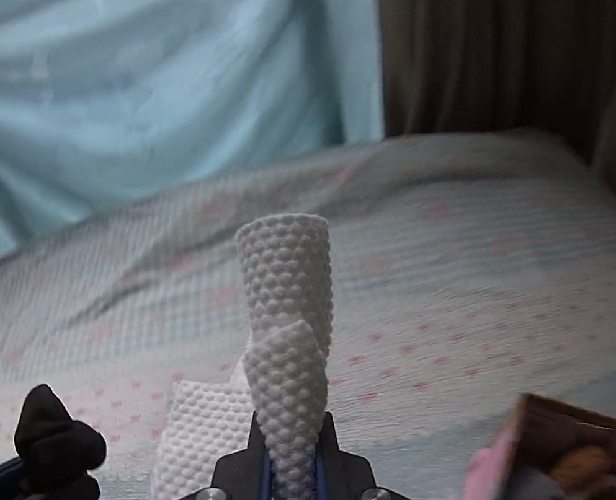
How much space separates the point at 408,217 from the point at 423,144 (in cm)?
16.3

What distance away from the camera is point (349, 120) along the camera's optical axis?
0.944m

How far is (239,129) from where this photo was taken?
2.988ft

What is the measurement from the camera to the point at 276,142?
947mm

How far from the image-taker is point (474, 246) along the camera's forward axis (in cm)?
51.4

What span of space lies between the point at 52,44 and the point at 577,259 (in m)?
1.116

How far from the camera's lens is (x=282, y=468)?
89 millimetres

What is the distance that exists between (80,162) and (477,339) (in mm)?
970

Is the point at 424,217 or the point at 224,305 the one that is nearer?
the point at 224,305

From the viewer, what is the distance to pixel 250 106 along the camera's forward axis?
34.61 inches

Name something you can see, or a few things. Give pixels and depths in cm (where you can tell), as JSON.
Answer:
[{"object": "bed", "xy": [474, 289], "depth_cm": 46.1}, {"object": "white embossed cloth", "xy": [288, 326]}, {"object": "light blue curtain", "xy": [139, 78], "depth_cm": 77.5}, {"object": "sock", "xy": [55, 438], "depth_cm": 9.8}, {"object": "brown curtain", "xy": [492, 17]}]

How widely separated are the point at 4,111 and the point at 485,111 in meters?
1.145

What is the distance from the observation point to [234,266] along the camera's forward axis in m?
0.557

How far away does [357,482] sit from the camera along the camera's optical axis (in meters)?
0.076

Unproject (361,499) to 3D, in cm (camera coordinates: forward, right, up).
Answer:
(6.8, 1.2, -5.2)

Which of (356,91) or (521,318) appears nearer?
(521,318)

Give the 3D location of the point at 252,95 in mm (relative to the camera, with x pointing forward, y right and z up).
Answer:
(861, -125, 377)

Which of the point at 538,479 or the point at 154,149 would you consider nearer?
the point at 538,479
